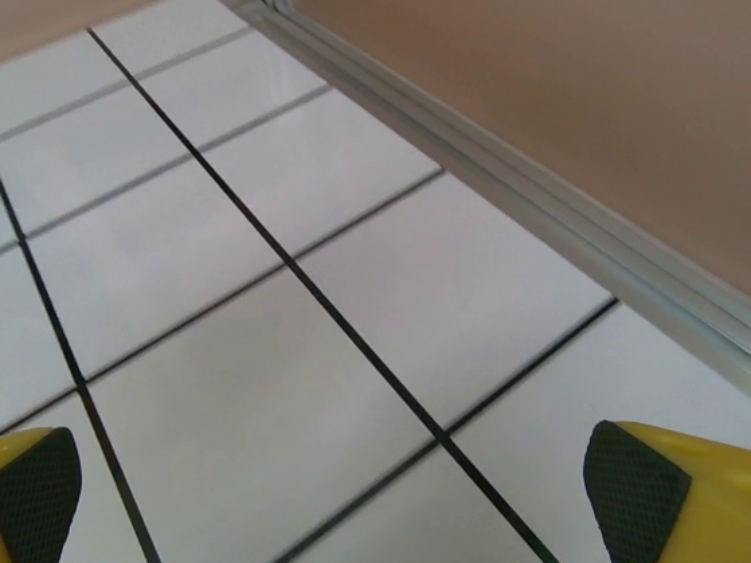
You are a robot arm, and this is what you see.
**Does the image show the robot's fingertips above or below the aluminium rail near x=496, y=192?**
Below

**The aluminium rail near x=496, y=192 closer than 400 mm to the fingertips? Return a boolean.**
True

